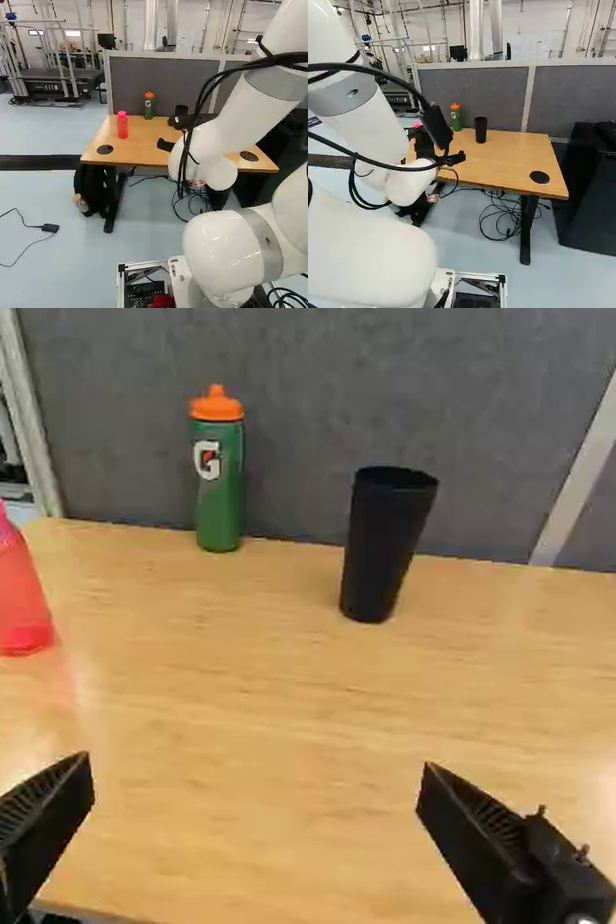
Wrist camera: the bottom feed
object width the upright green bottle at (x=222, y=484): 2.8 in.
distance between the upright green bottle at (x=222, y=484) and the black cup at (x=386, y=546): 10.8 in.
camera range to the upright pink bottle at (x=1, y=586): 15.9 in.
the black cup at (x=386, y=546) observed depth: 18.1 in.
